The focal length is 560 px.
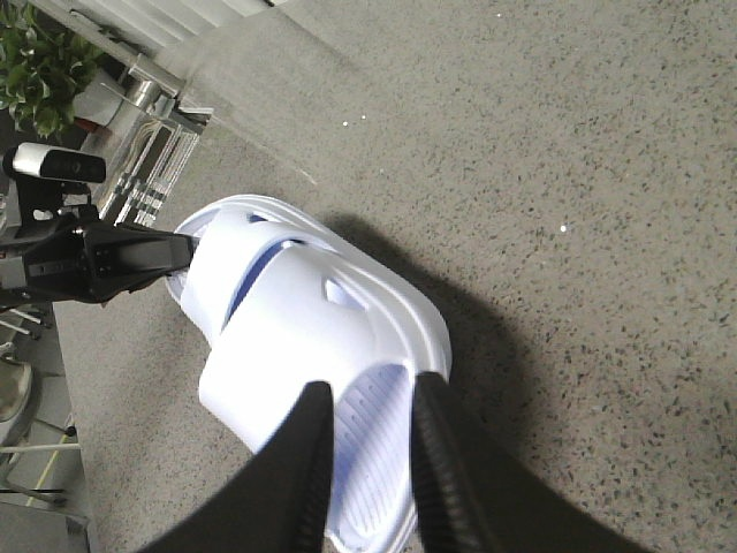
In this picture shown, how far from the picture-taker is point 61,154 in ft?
1.30

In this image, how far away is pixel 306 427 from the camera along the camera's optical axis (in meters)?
0.09

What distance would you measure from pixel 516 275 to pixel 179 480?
12.79 inches

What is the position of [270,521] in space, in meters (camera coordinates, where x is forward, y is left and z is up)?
(0.068, 0.012, -0.031)

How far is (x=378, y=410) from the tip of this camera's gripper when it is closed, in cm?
11.5

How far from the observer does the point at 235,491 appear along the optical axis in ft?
0.25

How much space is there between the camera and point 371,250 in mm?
395

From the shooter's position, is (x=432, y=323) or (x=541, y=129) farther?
(x=541, y=129)

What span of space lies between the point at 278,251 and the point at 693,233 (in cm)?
19.8

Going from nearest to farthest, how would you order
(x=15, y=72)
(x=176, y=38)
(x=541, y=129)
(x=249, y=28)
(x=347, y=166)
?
(x=541, y=129), (x=347, y=166), (x=249, y=28), (x=176, y=38), (x=15, y=72)

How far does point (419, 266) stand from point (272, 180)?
282 millimetres

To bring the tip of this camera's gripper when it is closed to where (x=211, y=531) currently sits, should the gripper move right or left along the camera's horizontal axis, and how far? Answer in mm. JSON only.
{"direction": "left", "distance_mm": 19}

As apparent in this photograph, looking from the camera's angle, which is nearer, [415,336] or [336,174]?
[415,336]

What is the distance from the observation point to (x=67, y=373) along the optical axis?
0.82 meters

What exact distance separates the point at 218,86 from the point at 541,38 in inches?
26.01

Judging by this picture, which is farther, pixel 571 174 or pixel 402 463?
pixel 571 174

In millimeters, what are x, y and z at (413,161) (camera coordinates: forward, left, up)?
(404, -29, 74)

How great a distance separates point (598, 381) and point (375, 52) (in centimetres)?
39.7

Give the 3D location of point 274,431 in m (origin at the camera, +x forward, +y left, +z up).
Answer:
(0.091, 0.016, -0.027)

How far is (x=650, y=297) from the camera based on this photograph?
23.4cm

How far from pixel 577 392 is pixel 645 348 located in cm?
3.3

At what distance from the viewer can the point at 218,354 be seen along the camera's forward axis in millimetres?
285

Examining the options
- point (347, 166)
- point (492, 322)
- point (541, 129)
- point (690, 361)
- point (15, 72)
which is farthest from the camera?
point (15, 72)

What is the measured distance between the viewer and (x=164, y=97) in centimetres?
104.5

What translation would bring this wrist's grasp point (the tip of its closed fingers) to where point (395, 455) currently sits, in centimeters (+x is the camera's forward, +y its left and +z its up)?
(10.7, -0.8, -4.4)

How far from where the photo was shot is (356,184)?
0.45 metres

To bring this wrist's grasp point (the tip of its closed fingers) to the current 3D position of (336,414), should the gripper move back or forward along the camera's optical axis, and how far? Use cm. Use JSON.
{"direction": "forward", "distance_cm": 11.1}
